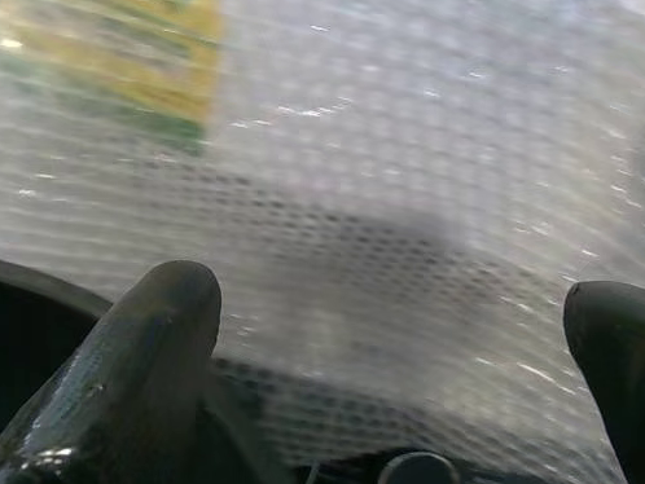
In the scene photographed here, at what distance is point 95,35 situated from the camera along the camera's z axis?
0.510 ft

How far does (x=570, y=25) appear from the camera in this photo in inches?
5.85

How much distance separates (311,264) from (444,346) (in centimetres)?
7.0

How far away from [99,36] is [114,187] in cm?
5.2

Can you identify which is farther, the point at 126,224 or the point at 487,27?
the point at 126,224

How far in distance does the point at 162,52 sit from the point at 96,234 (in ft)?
0.25

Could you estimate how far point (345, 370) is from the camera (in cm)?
24.2

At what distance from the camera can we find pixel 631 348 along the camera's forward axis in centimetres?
7.7

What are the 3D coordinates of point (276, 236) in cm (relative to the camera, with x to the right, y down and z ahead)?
(-1.7, -0.2, 20.1)

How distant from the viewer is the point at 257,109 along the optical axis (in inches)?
6.66

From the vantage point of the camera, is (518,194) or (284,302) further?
(284,302)

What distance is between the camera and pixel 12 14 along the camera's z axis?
0.511ft

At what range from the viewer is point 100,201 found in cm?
19.1

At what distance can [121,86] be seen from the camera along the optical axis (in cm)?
16.5

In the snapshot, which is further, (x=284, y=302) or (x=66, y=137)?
(x=284, y=302)

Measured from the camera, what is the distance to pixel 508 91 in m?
0.16

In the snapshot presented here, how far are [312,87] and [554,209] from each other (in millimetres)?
91

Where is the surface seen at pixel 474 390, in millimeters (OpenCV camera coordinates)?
(69, 67, 232)

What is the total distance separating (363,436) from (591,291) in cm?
19.3

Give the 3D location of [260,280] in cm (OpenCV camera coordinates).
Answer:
(-2.5, 1.6, 21.5)

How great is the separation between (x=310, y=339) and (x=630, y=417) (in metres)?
0.17
